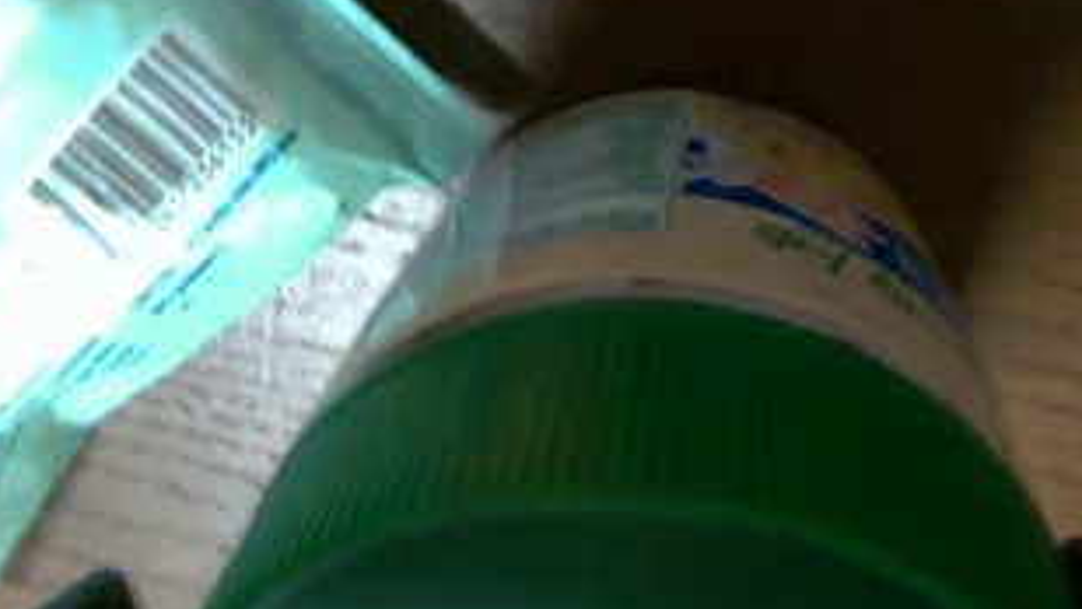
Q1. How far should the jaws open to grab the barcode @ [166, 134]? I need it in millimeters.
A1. 13 millimeters

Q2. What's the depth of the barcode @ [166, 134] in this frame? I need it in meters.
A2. 0.121 meters

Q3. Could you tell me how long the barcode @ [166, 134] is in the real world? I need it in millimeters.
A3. 23 millimeters

